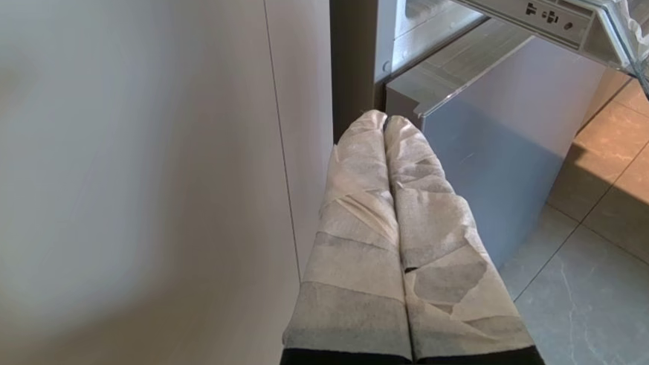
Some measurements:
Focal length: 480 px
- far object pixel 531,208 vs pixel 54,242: pixel 531,208
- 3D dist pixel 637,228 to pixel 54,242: 1401 mm
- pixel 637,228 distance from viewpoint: 1274 mm
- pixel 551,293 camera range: 1166 mm
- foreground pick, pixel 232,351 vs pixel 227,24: pixel 227,24
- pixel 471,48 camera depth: 513 mm
